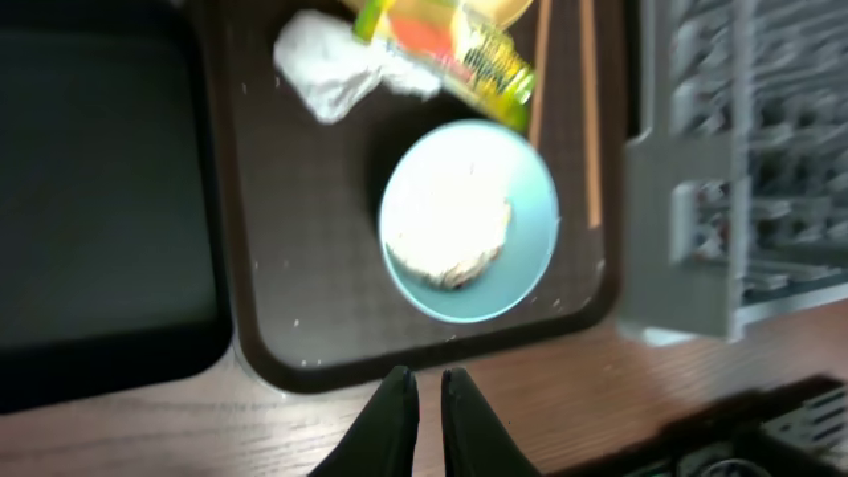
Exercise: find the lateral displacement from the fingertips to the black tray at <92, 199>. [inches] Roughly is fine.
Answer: 7 in left
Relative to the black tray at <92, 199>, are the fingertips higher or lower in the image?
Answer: lower
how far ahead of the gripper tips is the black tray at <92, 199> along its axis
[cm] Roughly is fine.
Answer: 14 cm
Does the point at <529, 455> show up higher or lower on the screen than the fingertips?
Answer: lower
